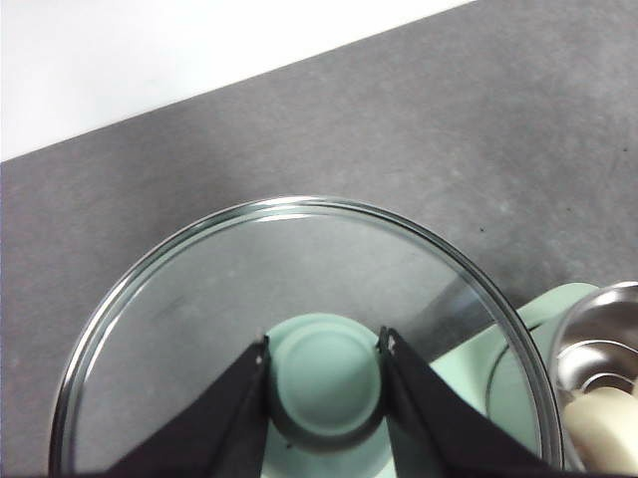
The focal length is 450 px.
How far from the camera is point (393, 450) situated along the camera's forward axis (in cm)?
10.5

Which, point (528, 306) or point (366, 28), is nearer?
point (528, 306)

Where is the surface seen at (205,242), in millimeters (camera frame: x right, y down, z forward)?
(-44, 1, 165)

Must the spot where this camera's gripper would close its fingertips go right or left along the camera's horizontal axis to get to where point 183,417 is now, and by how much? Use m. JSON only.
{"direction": "left", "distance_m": 0.026}

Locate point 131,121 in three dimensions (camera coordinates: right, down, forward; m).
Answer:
(-0.206, -0.124, 0.480)

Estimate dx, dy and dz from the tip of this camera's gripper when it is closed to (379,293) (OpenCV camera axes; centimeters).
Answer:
(4.8, 2.0, 29.4)

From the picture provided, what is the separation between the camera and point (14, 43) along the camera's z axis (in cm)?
35.3

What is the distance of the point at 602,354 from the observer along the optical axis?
1.078 ft

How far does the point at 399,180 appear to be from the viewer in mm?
482

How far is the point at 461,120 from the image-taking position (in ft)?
1.732

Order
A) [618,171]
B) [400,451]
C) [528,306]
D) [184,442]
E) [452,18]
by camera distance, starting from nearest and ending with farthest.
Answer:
[184,442] < [400,451] < [528,306] < [618,171] < [452,18]

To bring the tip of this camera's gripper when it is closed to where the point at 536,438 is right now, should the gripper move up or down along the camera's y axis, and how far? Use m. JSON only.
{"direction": "down", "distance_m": 0.034}

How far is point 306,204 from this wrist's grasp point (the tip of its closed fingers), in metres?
0.067

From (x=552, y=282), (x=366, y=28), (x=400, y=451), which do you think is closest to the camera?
(x=400, y=451)

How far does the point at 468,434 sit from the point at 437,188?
0.428m

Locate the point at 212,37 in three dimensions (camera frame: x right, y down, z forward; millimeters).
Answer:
(-112, -200, 449)

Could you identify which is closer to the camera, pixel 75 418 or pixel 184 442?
pixel 184 442

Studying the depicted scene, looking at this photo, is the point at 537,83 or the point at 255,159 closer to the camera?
the point at 255,159

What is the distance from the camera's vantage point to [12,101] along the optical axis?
0.394 metres

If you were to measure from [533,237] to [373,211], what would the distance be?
35.0 cm

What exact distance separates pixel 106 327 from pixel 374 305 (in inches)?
11.42

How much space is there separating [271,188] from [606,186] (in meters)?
0.370

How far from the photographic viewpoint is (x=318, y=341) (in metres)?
0.108

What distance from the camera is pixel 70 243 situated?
41.4 centimetres

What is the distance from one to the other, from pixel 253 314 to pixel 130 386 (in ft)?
0.370

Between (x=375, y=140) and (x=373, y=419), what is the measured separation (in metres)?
0.430

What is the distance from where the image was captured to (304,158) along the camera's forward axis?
1.583 feet
